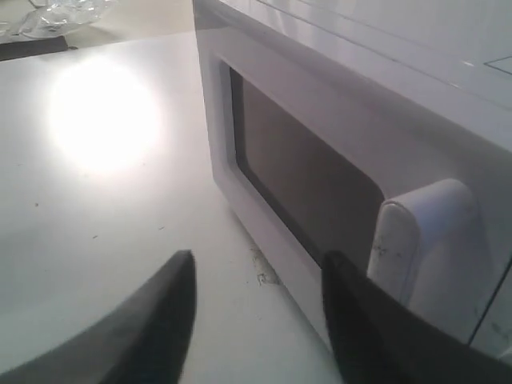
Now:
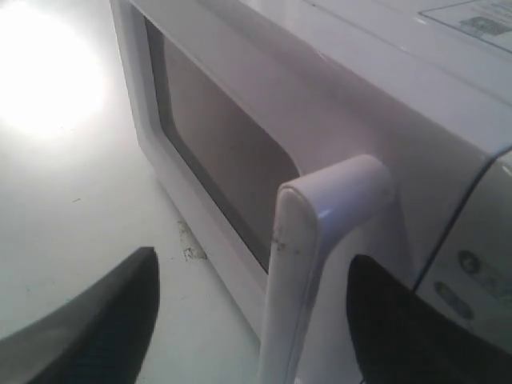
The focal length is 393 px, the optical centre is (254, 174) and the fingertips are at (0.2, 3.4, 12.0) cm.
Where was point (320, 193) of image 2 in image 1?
[417, 207]
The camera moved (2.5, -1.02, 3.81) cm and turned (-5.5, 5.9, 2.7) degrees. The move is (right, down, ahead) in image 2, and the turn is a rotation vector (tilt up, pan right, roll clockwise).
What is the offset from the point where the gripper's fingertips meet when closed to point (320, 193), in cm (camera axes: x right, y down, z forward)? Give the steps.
Match in image 1: (417, 207)
Lens distortion: small
With the camera's turn undone = (417, 207) rotated by (5.5, -5.9, -2.7) degrees = (371, 162)
Parallax in x = 371 - 320 = 51 px
Pixels from centre = 371 - 254 = 117 px
Depth = (focal length · move right - pixels from centre · move ahead) / parallax = (393 · 2.5 - 117 · 3.81) / 51 = (982.5 - 445.77) / 51 = 536.73 / 51 = 10.5 cm
Right of the camera = (x - centre x) · depth / focal length = (320 - 254) · 10.5 / 393 = 1.8 cm
Down from the camera = (y - centre y) · depth / focal length = (193 - 174) · 10.5 / 393 = 0.5 cm
From the fingertips = (right, down, depth) - fingertips = (1.8, 0.5, 10.5) - (0.2, 3.4, 12.0) = (1.6, -2.9, -1.5) cm
Would the fingertips close on that exact spot? no
